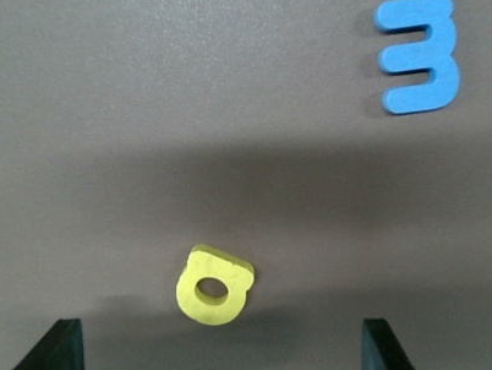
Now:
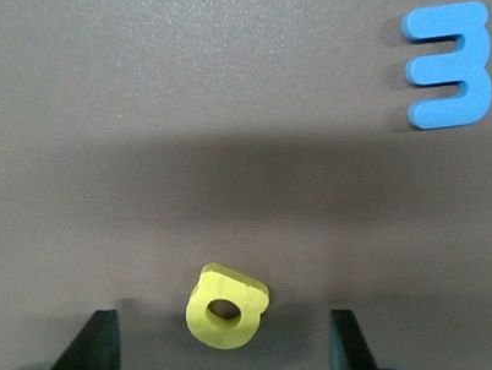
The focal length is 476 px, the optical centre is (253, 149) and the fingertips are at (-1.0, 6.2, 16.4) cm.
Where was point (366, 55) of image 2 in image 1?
[341, 46]
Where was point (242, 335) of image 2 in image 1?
[230, 311]
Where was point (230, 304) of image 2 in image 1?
[218, 282]
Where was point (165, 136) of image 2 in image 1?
[155, 125]
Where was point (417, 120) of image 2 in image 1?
[391, 106]
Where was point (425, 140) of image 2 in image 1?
[400, 128]
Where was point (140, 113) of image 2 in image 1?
[131, 103]
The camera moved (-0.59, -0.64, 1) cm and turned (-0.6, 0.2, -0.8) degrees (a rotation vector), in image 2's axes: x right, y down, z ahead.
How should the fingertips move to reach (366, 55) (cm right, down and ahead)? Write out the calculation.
Match in image 1: (341, 46)
Lens distortion: small
With the camera's turn undone = (341, 46) rotated by (0.6, -0.2, 0.8) degrees = (341, 42)
Parallax in x = 341 - 366 = -25 px
Pixels from centre = 341 - 253 = 88 px
Depth = (focal length * move right - pixels from centre * move ahead) / parallax = (476 * (-0.59) - 88 * 1) / (-25) = (-280.84 - 88) / (-25) = -368.84 / (-25) = 14.8 cm
Right of the camera = (x - centre x) * depth / focal length = (366 - 253) * 14.8 / 476 = 3.5 cm
Down from the camera = (y - centre y) * depth / focal length = (55 - 149) * 14.8 / 476 = -2.9 cm
Offset = (right, down, depth) - fingertips = (3.5, -2.9, 14.8) - (-1.0, 6.2, 16.4) = (4.5, -9.1, -1.6) cm
Between the fingers? no
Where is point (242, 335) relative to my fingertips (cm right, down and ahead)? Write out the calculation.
Match in image 1: (230, 311)
Lens distortion: small
With the camera's turn undone = (230, 311) rotated by (0.6, -0.2, 0.8) degrees = (226, 305)
Parallax in y = 305 - 335 = -30 px
Pixels from centre = 305 - 149 = 156 px
Depth = (focal length * move down - pixels from centre * move ahead) / parallax = (476 * (-0.64) - 156 * 1) / (-30) = (-304.64 - 156) / (-30) = -460.64 / (-30) = 15.4 cm
Right of the camera = (x - centre x) * depth / focal length = (242 - 253) * 15.4 / 476 = -0.4 cm
Down from the camera = (y - centre y) * depth / focal length = (335 - 149) * 15.4 / 476 = 6.0 cm
Offset = (right, down, depth) - fingertips = (-0.4, 6.0, 15.4) - (-1.0, 6.2, 16.4) = (0.6, -0.2, -1.0) cm
Between the fingers? yes
